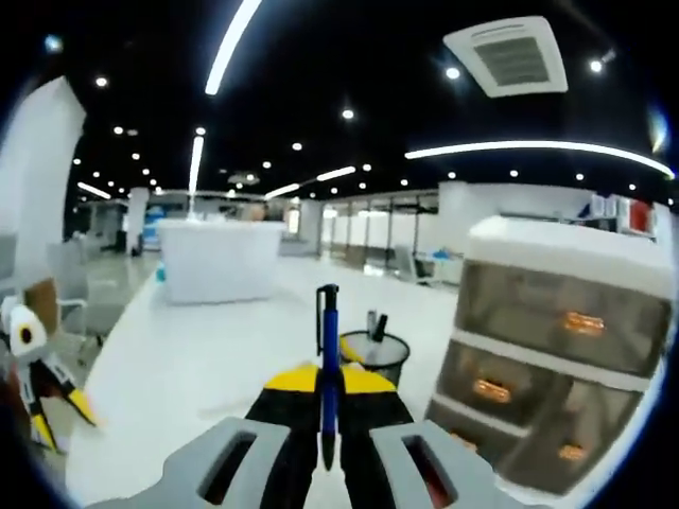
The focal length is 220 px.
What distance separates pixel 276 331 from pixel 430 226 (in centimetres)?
541.5

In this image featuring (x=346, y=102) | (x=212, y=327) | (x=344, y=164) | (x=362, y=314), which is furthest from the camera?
(x=344, y=164)

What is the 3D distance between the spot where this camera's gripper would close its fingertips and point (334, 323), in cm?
2.9

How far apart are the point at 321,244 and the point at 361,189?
1.754 m

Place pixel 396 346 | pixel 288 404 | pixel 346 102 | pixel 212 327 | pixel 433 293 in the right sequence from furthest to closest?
pixel 346 102, pixel 433 293, pixel 212 327, pixel 396 346, pixel 288 404

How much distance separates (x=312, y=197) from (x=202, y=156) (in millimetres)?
2962

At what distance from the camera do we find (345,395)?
0.082 metres

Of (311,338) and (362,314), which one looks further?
(362,314)

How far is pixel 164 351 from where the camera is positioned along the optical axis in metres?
0.308

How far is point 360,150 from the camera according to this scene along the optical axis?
393.7cm

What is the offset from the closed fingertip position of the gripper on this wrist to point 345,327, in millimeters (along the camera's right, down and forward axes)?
(17, 101, 402)

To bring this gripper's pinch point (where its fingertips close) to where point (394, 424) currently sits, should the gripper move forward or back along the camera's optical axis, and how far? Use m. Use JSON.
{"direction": "back", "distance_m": 0.070}

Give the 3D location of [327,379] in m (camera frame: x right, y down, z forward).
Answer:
(-0.003, 0.062, 0.108)

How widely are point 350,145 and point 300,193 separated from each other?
7.003ft

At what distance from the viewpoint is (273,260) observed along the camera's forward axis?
0.685 metres

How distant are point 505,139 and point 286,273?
3.776 meters

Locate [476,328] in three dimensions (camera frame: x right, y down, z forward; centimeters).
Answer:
(11.8, 5.4, 15.3)

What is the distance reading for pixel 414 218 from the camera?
5.398 m

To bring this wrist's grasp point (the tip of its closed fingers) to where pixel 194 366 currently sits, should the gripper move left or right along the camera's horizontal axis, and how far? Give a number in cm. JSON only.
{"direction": "left", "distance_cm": 24.2}

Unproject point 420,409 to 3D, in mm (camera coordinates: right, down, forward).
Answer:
(117, 198, 238)

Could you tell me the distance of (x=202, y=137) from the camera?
3.038 m

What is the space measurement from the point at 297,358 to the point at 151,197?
7036 millimetres

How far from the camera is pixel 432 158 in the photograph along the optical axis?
3.973 meters

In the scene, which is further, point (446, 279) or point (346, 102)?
point (446, 279)

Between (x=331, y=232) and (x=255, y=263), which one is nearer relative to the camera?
(x=255, y=263)

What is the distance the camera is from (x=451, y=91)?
1.793m

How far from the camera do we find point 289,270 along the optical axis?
4.146 ft
